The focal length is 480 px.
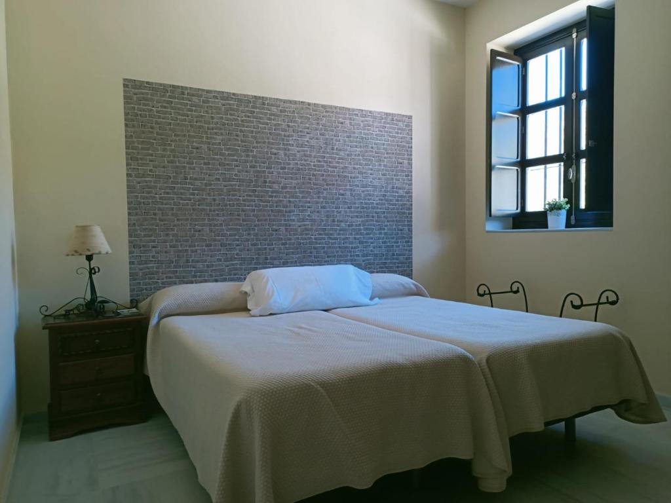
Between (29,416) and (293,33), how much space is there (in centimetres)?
321

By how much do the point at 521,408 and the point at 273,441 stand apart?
3.56 feet

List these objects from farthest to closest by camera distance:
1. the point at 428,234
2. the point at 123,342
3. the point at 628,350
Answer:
the point at 428,234 > the point at 123,342 > the point at 628,350

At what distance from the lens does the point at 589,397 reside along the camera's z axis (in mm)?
2209

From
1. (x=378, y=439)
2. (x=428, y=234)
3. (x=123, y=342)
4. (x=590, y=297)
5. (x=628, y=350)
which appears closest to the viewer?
(x=378, y=439)

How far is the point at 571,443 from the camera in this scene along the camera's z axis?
2.52 metres

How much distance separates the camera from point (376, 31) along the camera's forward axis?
13.5 ft

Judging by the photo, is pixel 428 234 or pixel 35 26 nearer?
pixel 35 26

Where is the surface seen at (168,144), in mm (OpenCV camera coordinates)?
(-1156, -740, 3318)

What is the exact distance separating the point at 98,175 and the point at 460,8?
3.58 metres

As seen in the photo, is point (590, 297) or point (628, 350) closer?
point (628, 350)

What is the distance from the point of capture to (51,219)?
3.01 metres

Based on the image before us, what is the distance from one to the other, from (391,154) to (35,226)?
108 inches

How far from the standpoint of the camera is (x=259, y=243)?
143 inches

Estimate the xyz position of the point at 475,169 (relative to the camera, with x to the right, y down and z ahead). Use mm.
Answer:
(1317, -768, 4523)

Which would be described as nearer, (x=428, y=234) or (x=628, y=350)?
(x=628, y=350)

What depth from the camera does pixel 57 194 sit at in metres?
3.02

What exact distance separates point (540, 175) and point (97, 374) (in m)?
3.82

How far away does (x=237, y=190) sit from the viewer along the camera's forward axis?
11.7 feet

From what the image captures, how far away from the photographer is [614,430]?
8.83ft

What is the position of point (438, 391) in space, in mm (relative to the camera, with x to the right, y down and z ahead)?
(393, 533, 1832)

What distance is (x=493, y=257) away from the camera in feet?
14.3

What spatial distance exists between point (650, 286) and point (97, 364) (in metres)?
3.46
